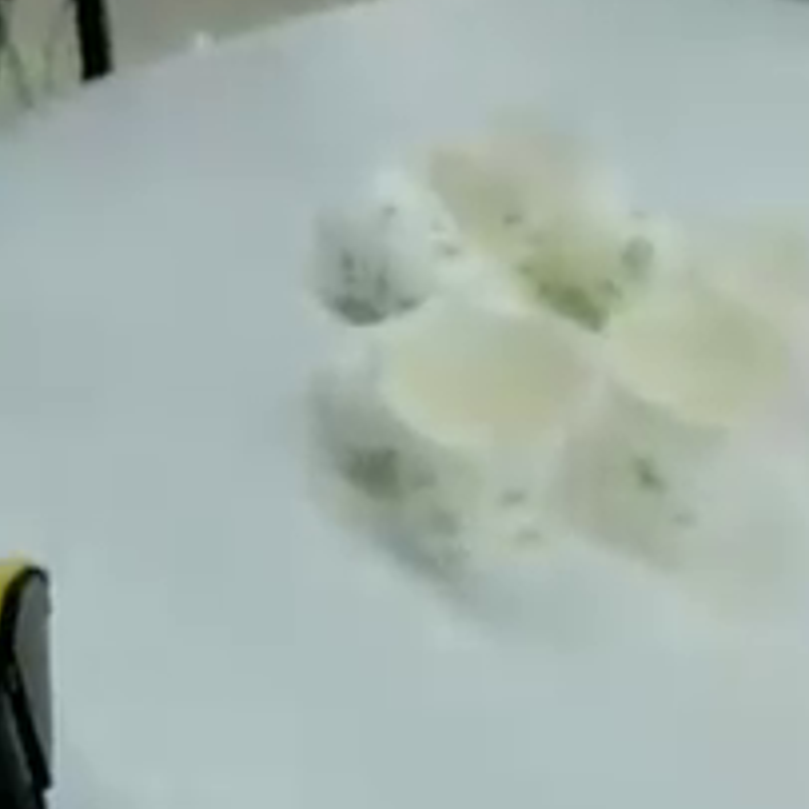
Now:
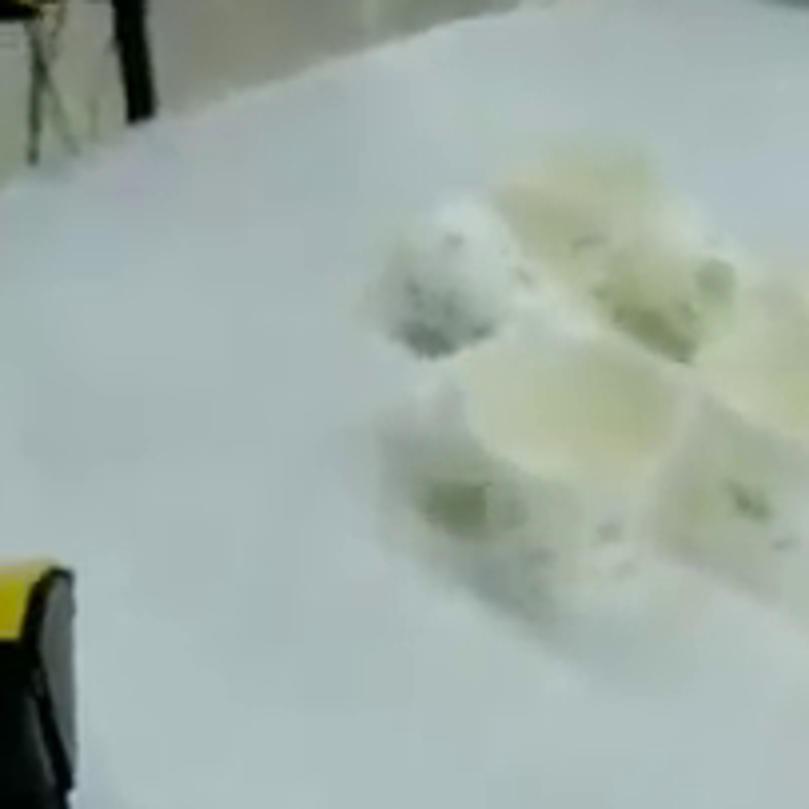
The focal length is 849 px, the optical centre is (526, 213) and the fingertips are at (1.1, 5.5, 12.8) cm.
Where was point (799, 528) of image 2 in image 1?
[700, 503]
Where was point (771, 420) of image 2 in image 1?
[679, 398]
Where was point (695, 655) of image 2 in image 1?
[597, 624]
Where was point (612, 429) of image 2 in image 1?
[523, 401]
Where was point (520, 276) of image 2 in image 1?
[445, 250]
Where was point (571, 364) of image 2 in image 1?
[490, 337]
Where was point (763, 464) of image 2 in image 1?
[668, 440]
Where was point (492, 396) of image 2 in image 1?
[410, 366]
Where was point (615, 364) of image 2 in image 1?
[532, 338]
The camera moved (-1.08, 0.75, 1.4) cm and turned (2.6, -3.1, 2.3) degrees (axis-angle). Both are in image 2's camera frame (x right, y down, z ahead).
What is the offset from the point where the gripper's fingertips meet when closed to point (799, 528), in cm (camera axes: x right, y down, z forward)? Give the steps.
Same point in image 1: (700, 503)
Lens distortion: too large to triangulate
Depth ≈ 31.5 cm
Right of the camera ≈ 11.0 cm
Down from the camera ≈ 12.8 cm
Offset = (right, down, depth) − fingertips = (11.0, 12.8, 31.5) − (1.1, 5.5, 12.8) = (9.9, 7.3, 18.7) cm
Would closing now pinch that exact spot? no
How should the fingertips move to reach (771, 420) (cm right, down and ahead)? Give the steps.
Same point in image 1: (679, 398)
Lens distortion: too large to triangulate
Depth ≈ 26.1 cm
Right of the camera ≈ 7.9 cm
Down from the camera ≈ 6.7 cm
Offset = (right, down, depth) − fingertips = (7.9, 6.7, 26.1) − (1.1, 5.5, 12.8) = (6.8, 1.2, 13.3) cm
Would closing now pinch that exact spot? no
